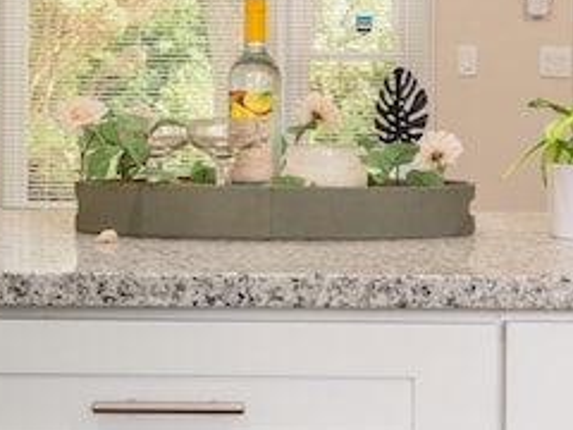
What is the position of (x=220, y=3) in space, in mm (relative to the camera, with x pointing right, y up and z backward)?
(-271, 875, -5529)

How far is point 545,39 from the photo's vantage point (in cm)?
535

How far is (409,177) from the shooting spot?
1707 millimetres

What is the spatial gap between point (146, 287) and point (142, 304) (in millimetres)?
18

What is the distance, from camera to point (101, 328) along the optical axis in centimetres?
128

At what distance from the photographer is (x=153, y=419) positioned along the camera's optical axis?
4.22 ft

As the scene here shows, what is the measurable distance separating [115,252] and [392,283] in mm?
365

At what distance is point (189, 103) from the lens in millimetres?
5575

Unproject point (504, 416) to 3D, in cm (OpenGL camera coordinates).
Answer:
(21, -19, -126)

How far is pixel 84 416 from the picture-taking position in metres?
1.29

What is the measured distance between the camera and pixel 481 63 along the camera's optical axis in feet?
17.6

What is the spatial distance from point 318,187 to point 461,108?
3880 millimetres

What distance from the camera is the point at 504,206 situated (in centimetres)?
537

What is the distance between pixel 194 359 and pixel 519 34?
4.29 m

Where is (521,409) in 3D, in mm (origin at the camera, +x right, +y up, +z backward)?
(221, -183, -1252)

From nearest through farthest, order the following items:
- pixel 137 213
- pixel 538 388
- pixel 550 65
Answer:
pixel 538 388
pixel 137 213
pixel 550 65

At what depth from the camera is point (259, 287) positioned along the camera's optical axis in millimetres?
1263

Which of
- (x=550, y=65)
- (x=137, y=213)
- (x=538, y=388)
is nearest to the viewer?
(x=538, y=388)

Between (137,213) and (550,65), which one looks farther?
(550,65)

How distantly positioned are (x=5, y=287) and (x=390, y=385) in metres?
0.37

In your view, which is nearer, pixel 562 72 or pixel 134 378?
pixel 134 378

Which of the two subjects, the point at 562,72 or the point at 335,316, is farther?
the point at 562,72

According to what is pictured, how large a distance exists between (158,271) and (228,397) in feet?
0.45
